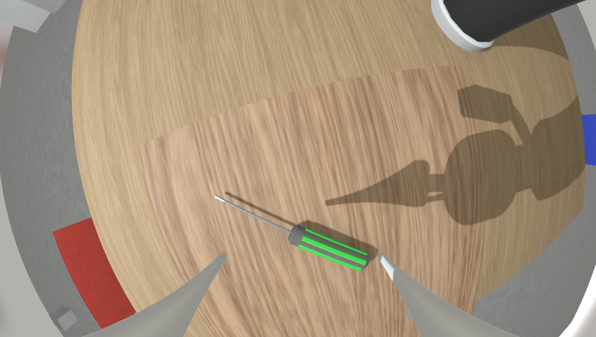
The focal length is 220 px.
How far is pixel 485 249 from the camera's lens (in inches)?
7.86

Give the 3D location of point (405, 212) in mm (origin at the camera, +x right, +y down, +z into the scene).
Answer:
(105, 43, 198)

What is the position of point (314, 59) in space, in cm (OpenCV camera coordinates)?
(1.5, -10.1, 18.8)

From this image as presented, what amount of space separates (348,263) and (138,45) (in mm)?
335

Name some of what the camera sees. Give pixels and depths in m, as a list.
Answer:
- screwdriver (318, 243): 0.183 m

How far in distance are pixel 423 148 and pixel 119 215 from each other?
1.175ft

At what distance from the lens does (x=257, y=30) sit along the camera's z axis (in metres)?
0.187

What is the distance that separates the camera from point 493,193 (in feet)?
0.632

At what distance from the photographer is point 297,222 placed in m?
0.203

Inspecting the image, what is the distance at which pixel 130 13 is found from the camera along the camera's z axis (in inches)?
7.33

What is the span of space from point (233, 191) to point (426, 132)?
0.195 meters

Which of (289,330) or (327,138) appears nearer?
(327,138)

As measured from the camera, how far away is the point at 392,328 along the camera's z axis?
21.3 cm

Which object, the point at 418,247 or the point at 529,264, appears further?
the point at 529,264

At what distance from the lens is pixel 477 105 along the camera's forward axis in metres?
0.184

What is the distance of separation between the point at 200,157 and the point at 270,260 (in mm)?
123

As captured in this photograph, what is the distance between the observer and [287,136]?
0.641 ft

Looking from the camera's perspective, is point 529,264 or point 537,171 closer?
point 537,171
